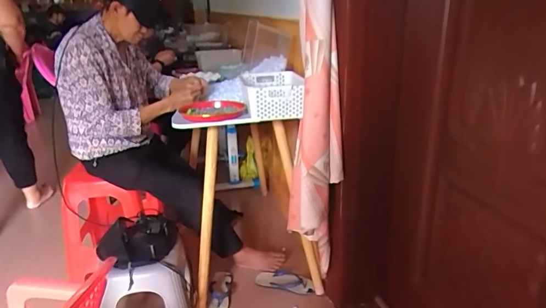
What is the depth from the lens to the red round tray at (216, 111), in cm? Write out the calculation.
Opposite edges: (178, 111), (246, 108)
Physical span parallel to the image plane ≈ 23.7 cm
Span in the image = √((246 - 178)² + (111 - 108)²) = 68 px
Focal length ≈ 400 px
Depth = focal length · physical span / span in the image = 400 · 23.7 / 68 = 139.4 cm
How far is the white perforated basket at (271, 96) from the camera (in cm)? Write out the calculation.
Opposite edges: (243, 93), (304, 93)
Physical span parallel to the image plane ≈ 21.2 cm
Span in the image = 304 - 243 = 61 px
Depth = focal length · physical span / span in the image = 400 · 21.2 / 61 = 139.0 cm
